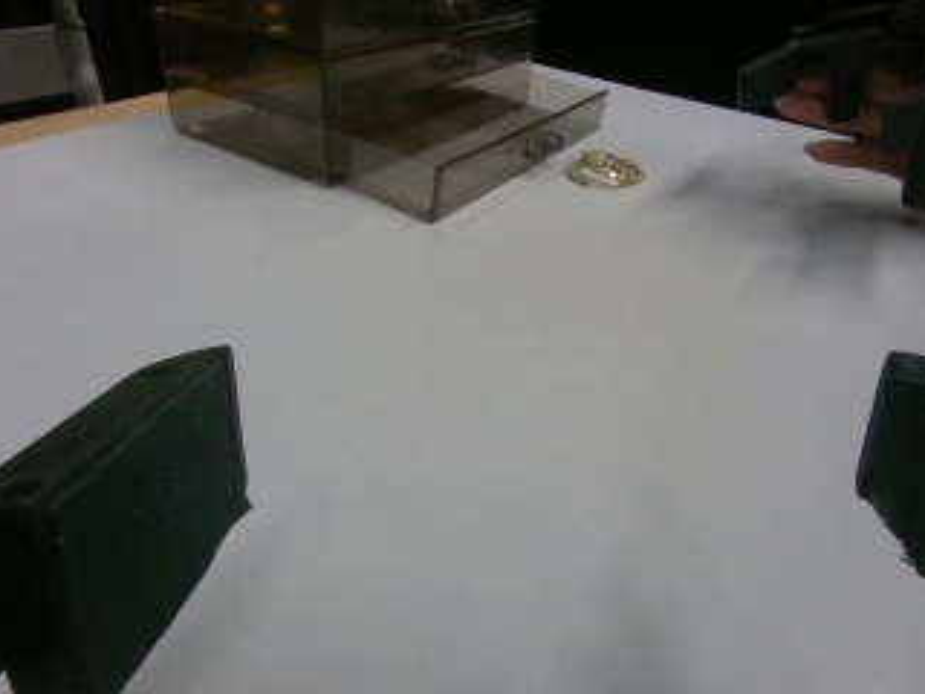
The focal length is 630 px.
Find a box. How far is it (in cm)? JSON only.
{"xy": [356, 88], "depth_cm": 34.6}
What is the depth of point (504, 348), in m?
0.25
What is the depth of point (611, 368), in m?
0.25
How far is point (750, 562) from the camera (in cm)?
17.9
